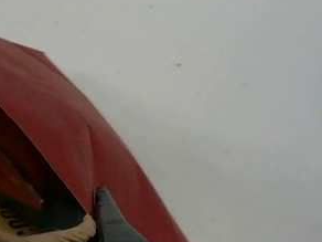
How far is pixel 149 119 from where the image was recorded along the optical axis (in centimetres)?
46.2

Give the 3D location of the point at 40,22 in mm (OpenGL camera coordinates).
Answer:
(-139, 113, -487)

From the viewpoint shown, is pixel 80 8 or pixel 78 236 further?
pixel 80 8

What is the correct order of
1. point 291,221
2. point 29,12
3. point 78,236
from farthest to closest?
point 29,12, point 291,221, point 78,236

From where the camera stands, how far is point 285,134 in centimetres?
48.1

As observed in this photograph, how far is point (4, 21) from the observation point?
1.575ft

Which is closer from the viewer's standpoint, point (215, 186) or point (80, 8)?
point (215, 186)

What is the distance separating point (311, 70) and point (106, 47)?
0.233 metres

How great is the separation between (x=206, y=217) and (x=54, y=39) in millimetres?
253

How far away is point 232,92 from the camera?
0.492m

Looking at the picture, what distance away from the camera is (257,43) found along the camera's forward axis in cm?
52.4

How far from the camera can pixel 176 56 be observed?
1.636ft

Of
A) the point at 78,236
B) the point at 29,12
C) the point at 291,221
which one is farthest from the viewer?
the point at 29,12

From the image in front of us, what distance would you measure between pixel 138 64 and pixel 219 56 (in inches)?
3.65

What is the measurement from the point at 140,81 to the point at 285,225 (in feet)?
0.678

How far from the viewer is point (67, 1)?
0.505m

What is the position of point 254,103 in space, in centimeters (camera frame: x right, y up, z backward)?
(9.9, 1.9, -49.1)

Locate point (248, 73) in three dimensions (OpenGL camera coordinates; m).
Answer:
(0.095, 0.052, -0.505)

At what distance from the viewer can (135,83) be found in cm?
47.6

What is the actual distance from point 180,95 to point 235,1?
0.149 meters

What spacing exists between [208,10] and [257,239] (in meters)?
0.267

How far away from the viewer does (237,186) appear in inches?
17.67

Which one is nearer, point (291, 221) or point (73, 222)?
point (73, 222)
